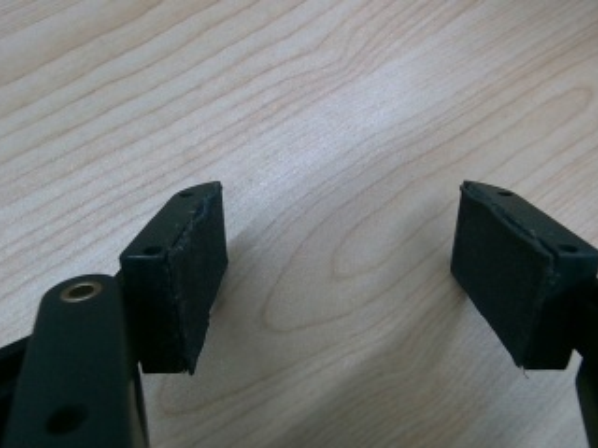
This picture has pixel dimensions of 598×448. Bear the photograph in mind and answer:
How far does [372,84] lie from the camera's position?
12.9 cm

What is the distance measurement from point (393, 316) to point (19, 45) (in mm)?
147

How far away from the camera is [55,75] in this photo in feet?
0.43

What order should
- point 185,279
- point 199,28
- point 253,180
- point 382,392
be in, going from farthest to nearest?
1. point 199,28
2. point 253,180
3. point 382,392
4. point 185,279

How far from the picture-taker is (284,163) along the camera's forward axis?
11.9 cm

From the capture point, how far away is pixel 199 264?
7.9cm

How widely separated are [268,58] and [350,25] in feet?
0.10

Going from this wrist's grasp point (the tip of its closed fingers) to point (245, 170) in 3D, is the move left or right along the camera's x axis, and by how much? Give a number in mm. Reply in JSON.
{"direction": "left", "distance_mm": 24}

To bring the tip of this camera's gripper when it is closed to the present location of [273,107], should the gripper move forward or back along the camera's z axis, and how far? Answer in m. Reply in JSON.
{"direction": "forward", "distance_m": 0.019}

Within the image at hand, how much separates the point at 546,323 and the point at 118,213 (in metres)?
0.10

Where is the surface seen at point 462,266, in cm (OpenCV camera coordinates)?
(4.0, 1.0, 9.7)

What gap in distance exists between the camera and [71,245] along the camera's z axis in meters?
0.11

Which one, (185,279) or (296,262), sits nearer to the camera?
(185,279)

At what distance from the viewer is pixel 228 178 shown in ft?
0.39

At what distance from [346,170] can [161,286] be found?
0.219 feet

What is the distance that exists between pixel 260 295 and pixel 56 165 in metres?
0.07

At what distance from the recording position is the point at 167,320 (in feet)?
0.23

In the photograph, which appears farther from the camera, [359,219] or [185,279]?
[359,219]

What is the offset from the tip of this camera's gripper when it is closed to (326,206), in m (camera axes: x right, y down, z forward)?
(-0.001, 0.000, 0.006)

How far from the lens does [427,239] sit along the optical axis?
109mm

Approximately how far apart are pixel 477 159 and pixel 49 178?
124mm

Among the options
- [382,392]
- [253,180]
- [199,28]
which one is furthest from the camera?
[199,28]

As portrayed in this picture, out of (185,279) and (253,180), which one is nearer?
(185,279)

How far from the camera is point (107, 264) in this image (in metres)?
0.11

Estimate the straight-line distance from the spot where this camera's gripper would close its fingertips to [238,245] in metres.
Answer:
0.03

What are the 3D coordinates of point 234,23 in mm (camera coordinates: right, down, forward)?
(-22, -69, 140)

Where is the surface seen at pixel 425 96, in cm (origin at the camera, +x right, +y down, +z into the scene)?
(4.0, -4.1, 12.7)
